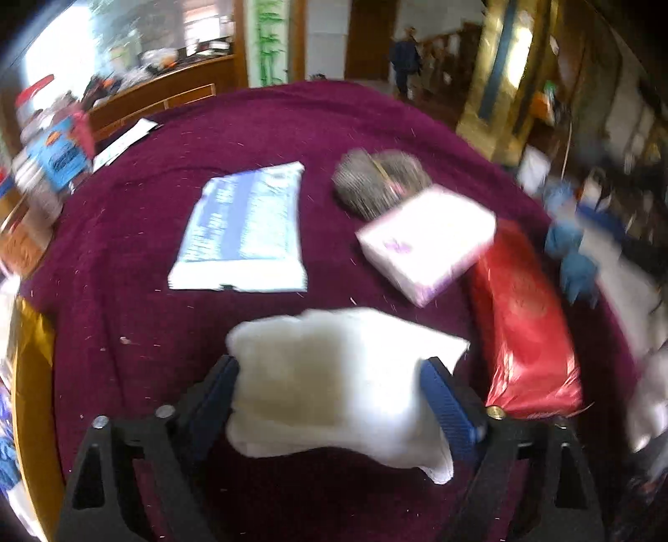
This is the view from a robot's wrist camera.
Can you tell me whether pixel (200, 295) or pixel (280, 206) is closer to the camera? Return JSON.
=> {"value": "pixel (200, 295)"}
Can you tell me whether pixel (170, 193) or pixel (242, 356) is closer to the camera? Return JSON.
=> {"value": "pixel (242, 356)"}
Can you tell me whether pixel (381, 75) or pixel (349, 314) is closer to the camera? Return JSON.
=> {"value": "pixel (349, 314)"}
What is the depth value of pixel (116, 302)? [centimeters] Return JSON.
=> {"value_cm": 13.5}
